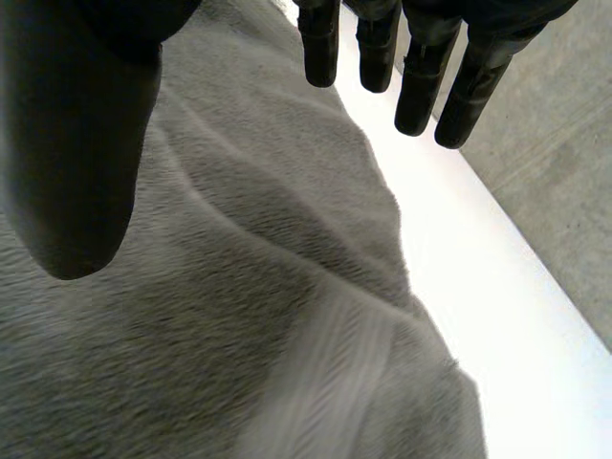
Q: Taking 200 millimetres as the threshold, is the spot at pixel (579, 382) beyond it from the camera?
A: yes
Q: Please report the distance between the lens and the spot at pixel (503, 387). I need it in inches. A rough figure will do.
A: approximately 14 inches
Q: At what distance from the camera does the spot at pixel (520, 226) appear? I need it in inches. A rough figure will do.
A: approximately 22 inches
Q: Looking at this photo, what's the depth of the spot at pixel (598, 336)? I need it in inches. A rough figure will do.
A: approximately 19 inches
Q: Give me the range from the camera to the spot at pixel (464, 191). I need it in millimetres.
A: approximately 548 millimetres
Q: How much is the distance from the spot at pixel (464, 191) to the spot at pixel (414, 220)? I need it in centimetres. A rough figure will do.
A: approximately 16 centimetres
